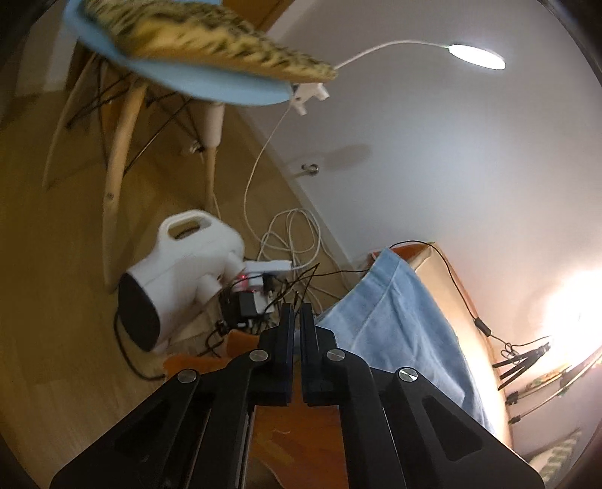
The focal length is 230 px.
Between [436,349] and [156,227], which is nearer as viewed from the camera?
[436,349]

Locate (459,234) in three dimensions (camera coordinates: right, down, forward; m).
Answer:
(0.504, -0.053, 0.579)

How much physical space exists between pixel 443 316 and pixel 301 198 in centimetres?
77.5

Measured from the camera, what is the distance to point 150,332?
0.814 feet

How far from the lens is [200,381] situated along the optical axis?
0.065 metres

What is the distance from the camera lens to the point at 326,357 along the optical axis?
0.256ft

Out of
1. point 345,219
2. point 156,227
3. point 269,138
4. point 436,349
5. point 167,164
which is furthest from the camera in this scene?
point 269,138

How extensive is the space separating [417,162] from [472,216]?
24.6cm

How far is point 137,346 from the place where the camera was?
0.336 meters

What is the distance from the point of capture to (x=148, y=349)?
0.956ft

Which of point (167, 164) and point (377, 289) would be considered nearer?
point (377, 289)

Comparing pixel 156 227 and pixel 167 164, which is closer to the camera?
pixel 156 227

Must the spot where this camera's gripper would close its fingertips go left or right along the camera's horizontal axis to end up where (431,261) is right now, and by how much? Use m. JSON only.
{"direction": "right", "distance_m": 0.303}

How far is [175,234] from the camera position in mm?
293

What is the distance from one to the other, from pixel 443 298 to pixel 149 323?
1.613 feet

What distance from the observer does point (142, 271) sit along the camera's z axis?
213 mm

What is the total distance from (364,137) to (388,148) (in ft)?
0.346

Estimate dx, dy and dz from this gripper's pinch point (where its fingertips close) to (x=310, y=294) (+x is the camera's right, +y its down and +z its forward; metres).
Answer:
(0.041, 0.094, 0.564)

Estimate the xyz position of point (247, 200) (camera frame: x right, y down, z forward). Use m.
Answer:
(-0.173, -0.180, 0.777)

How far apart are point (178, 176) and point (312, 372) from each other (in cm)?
75.5

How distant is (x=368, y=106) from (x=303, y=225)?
527 millimetres

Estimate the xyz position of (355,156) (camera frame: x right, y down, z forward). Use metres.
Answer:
(0.215, -0.352, 0.773)

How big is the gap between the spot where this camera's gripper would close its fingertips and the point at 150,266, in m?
0.188

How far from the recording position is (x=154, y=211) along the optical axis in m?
0.539

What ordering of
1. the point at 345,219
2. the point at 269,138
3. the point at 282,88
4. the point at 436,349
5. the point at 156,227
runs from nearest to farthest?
the point at 436,349 → the point at 282,88 → the point at 156,227 → the point at 345,219 → the point at 269,138

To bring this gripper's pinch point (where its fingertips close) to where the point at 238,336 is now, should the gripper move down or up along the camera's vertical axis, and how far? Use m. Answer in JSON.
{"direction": "down", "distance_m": 0.082}

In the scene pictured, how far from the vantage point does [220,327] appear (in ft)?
1.548
